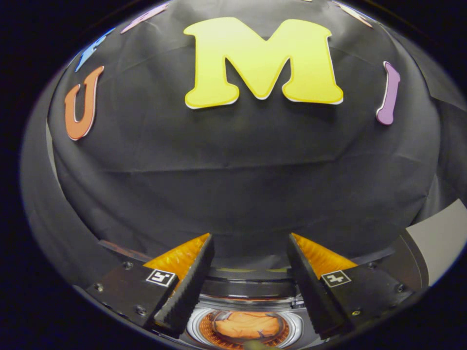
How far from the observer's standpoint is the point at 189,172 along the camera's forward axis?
41.3 cm

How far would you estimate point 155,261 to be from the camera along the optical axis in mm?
87

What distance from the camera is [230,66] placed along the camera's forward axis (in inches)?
10.15

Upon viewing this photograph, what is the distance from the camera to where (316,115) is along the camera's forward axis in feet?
1.02

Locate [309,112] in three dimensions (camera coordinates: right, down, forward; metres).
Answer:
(0.173, -0.172, 0.308)

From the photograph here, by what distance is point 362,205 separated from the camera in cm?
48.8

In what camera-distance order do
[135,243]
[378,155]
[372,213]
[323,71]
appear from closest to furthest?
[323,71] → [378,155] → [372,213] → [135,243]

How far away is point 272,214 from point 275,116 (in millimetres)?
359

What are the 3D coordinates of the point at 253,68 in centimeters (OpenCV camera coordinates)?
(3.0, -25.9, 25.5)

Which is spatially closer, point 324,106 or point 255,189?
point 324,106

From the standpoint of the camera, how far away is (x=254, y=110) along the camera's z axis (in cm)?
31.8

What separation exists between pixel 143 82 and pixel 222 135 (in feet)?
0.93

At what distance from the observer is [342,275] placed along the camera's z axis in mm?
55

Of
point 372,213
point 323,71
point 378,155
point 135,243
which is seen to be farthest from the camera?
point 135,243

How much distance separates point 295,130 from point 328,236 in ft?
2.05

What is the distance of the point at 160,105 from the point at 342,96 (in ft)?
1.44

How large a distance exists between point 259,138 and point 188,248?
0.31 metres

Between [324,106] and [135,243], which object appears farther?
[135,243]

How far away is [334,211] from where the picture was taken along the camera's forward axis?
50.5 centimetres

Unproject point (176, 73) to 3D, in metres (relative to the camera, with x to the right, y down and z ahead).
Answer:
(-0.145, -0.268, 0.270)

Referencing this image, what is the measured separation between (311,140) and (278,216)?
31.3 centimetres

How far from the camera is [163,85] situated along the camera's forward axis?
286 mm

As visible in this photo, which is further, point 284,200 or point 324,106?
point 284,200
